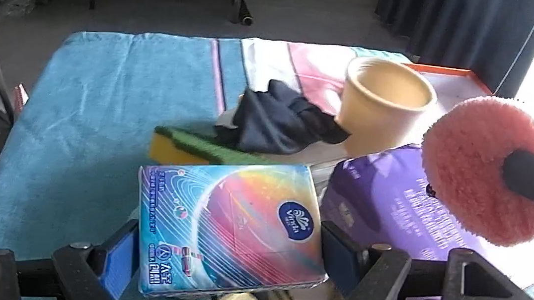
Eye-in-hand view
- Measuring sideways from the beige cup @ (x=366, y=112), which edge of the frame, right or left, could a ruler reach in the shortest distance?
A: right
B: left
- A
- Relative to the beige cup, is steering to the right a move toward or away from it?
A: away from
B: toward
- B
